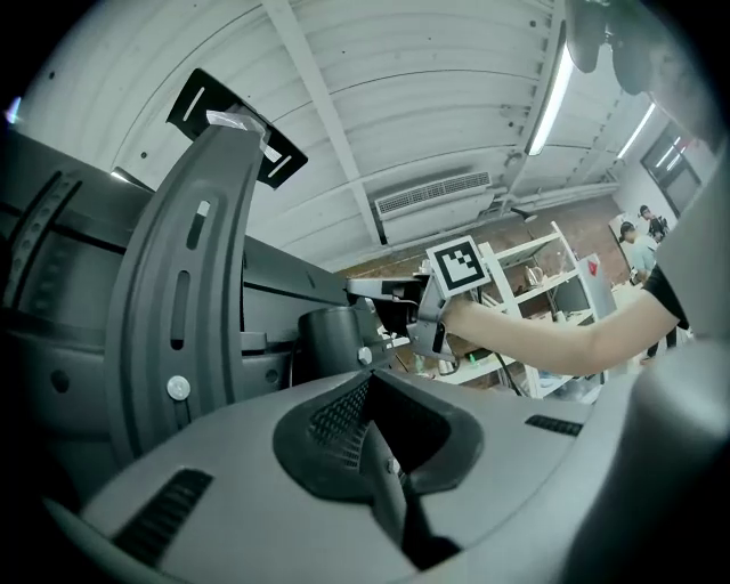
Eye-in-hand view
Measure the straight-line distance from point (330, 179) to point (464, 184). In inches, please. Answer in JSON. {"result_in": 52.6}
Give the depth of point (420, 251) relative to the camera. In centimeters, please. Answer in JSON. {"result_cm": 221.4}
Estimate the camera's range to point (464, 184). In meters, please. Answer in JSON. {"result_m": 1.476}
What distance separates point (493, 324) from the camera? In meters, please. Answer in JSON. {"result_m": 0.204}
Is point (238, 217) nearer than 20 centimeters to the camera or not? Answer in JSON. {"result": true}
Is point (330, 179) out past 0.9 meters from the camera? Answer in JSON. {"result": true}
